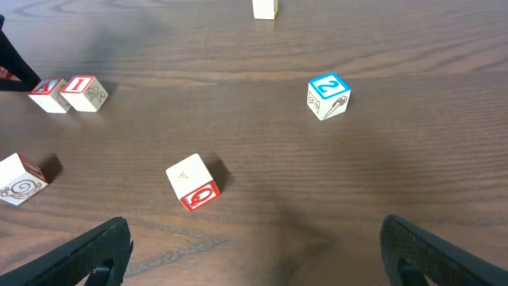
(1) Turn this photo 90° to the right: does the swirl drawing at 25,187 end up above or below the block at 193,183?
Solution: above
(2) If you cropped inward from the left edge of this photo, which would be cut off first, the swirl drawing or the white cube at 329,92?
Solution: the swirl drawing
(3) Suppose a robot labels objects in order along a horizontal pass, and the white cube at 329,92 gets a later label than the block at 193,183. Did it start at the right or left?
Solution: left
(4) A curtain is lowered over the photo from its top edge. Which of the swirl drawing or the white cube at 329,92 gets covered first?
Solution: the white cube
